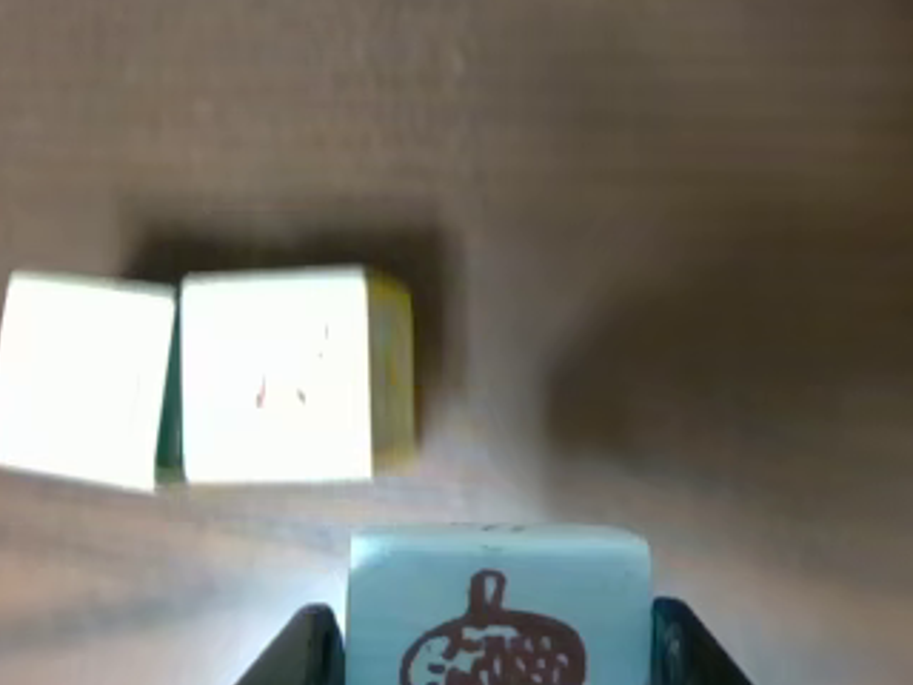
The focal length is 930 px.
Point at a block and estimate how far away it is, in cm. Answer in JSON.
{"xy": [497, 609], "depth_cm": 8.4}
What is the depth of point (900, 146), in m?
0.16
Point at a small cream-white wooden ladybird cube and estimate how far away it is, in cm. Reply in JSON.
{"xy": [295, 335], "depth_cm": 14.1}
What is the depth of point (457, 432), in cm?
16.8
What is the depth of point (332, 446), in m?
0.14
